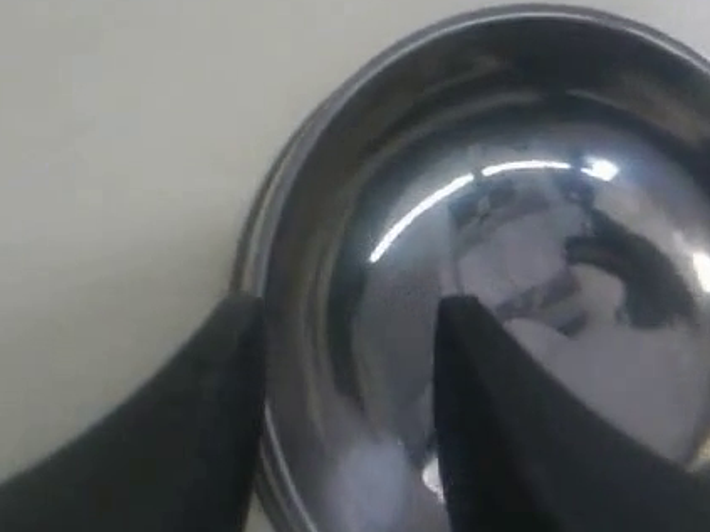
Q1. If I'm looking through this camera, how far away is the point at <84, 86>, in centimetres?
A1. 23.0

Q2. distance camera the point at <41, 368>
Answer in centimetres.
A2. 21.9

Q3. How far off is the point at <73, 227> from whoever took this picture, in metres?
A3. 0.225

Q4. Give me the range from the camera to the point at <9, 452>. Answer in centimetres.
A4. 21.5

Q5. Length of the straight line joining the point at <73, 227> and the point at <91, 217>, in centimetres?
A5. 0.5

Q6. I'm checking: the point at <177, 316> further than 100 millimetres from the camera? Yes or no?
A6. Yes

